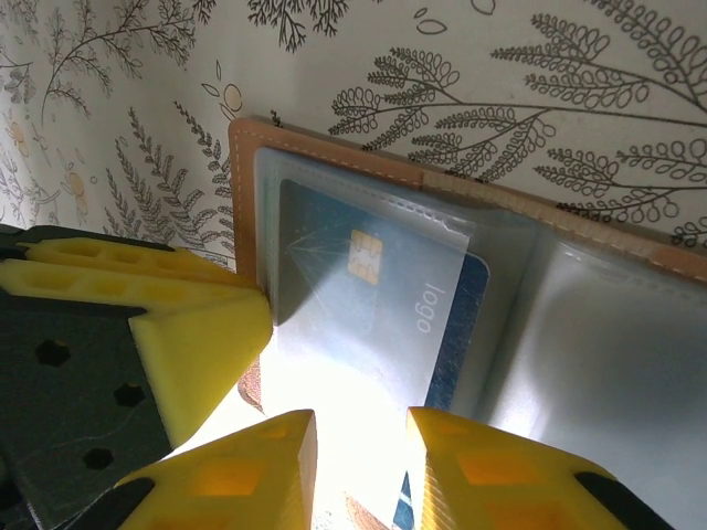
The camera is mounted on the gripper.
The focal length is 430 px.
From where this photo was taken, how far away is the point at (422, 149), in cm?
Roughly 9.2 centimeters
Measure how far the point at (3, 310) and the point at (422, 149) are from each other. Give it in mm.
Roughly 89 millimeters
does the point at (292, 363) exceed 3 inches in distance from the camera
Yep
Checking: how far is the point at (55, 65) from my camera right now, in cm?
Roughly 17.3 centimeters
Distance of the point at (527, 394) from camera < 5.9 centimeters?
Nope
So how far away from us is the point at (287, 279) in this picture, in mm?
Roughly 119 millimeters
